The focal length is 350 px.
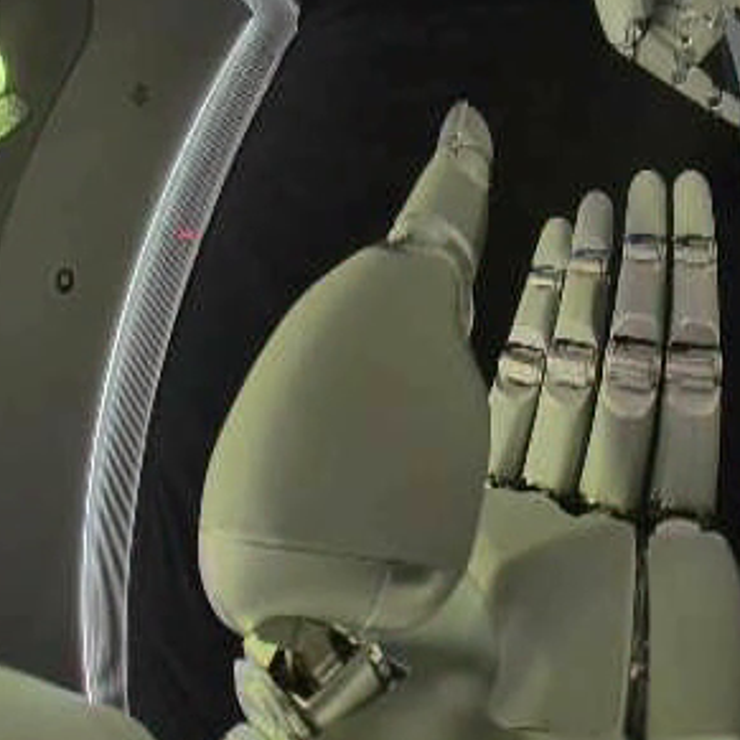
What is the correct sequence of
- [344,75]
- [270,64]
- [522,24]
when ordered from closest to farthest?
1. [522,24]
2. [344,75]
3. [270,64]

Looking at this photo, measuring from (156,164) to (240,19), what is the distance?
739 mm

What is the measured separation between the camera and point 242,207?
50.87 inches

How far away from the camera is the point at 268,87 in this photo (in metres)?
1.485

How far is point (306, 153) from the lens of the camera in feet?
3.710

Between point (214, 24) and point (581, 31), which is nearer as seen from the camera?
point (581, 31)

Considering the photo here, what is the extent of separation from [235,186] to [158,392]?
0.778 meters

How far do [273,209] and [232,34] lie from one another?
94.6 centimetres

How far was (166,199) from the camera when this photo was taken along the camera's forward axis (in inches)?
52.66

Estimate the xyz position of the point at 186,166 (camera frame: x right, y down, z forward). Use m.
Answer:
(-0.872, -0.683, 1.355)

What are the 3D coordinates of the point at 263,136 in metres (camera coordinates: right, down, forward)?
(-0.513, -0.800, 1.355)

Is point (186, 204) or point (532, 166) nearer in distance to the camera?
point (532, 166)

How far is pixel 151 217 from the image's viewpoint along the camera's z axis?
1317mm

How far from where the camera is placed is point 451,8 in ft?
2.928

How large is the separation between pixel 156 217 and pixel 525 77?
1.516 metres

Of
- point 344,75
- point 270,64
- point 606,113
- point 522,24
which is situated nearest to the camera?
point 606,113

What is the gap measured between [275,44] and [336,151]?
986mm

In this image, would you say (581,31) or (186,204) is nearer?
(581,31)

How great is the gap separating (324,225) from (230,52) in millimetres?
1120

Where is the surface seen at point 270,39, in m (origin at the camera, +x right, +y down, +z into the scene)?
(-0.609, -1.344, 1.442)

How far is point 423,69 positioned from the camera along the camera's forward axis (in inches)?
35.50

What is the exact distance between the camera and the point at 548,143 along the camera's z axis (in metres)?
0.631

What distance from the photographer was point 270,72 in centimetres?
149.1
